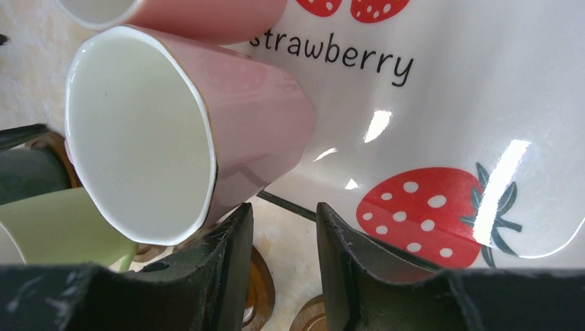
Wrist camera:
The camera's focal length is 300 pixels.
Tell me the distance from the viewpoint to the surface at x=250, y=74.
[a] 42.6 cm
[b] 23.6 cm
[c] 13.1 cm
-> c
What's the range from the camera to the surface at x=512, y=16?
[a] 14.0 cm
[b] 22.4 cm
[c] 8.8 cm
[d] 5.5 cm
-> a
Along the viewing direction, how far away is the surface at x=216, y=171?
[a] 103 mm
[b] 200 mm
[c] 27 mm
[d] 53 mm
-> a
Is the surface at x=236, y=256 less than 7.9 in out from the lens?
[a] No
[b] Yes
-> b
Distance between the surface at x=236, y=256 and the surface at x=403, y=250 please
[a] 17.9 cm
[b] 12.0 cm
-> b
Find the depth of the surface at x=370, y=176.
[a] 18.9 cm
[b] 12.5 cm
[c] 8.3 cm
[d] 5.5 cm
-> a
